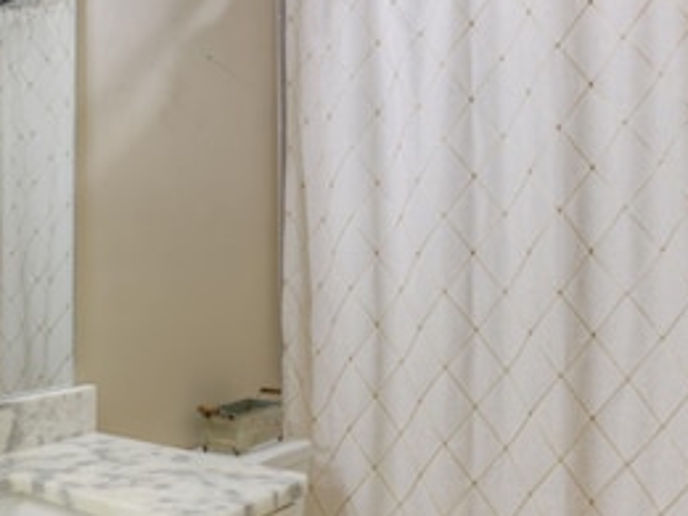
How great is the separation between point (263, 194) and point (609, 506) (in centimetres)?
114

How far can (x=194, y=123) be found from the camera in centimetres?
188

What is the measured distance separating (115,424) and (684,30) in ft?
4.82

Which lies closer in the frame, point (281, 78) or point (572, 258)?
point (572, 258)

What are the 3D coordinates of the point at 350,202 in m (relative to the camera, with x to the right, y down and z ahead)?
(0.01, -0.15, 2.08)

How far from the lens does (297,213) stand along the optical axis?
7.12 feet

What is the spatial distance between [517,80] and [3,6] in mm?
1153

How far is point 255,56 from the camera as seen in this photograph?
6.97 feet

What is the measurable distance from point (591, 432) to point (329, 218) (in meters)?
0.82

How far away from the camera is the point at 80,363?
1.55 metres

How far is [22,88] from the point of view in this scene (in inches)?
56.7

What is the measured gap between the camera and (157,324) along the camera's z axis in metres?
1.77

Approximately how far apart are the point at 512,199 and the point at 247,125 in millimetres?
725

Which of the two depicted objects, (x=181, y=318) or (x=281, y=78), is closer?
(x=181, y=318)

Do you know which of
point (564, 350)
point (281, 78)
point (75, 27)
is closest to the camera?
point (75, 27)

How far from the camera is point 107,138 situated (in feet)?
5.33

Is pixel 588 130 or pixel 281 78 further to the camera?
pixel 281 78

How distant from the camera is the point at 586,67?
1807mm

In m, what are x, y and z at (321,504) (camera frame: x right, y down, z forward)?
(-0.07, 0.67, 2.11)

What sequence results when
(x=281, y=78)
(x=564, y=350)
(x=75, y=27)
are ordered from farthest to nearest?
(x=281, y=78) > (x=564, y=350) > (x=75, y=27)

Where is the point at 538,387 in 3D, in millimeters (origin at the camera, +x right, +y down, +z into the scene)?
(429, 295, 1846)

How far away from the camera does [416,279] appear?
1.98 m

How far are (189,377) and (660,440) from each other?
105cm
